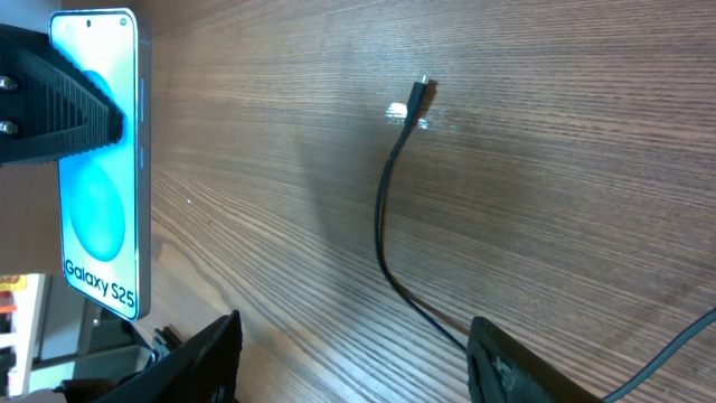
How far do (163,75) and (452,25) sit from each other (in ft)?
1.75

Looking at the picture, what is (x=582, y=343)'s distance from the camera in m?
0.22

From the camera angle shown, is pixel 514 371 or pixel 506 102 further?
pixel 506 102

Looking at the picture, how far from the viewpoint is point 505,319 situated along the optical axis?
0.25 m

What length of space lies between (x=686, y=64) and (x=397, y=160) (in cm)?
18.7

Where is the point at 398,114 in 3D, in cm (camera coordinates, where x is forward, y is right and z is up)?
(31.1, 3.8, 7.3)

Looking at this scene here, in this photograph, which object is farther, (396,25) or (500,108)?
(396,25)

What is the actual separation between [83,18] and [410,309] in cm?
27.1

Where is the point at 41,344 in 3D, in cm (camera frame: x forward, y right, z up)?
(192.6, -167.3, -77.0)

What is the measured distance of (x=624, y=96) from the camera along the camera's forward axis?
0.693 feet

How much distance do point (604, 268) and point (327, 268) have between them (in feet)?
0.74

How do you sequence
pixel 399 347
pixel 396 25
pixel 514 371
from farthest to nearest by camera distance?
pixel 396 25, pixel 399 347, pixel 514 371

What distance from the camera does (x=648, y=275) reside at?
0.20 meters

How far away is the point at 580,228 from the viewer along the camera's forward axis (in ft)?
0.73

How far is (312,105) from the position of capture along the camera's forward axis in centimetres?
37.9

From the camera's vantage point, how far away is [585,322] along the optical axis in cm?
21.6

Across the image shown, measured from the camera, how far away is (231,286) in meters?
0.45

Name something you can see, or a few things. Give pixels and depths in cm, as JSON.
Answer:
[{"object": "charger", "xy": [380, 224], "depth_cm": 31.5}]
